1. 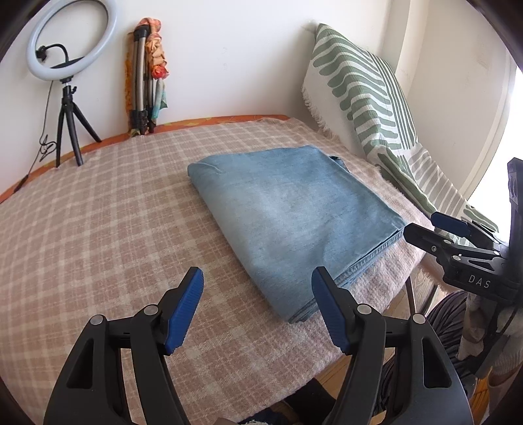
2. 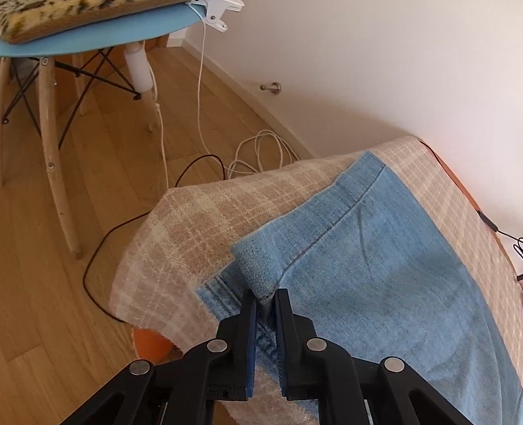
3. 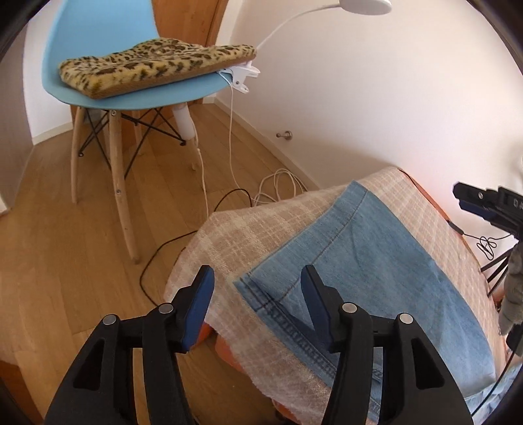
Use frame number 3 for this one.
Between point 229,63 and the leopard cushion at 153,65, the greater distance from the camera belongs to point 229,63.
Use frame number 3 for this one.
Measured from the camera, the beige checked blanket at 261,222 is 7.9 in away.
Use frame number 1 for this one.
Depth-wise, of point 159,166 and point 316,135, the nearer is point 159,166.
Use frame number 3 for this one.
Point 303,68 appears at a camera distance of 26.5 in.
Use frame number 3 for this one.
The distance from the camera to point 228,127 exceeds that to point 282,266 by 35.6 in.
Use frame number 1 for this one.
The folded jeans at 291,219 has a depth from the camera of 9.1 in.
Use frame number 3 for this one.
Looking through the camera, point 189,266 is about 7.4 in away.
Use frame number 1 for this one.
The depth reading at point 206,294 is 7.5 in.
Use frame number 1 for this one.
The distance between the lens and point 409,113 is 27.2 in.
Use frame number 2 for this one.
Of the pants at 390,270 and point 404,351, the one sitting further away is the pants at 390,270.
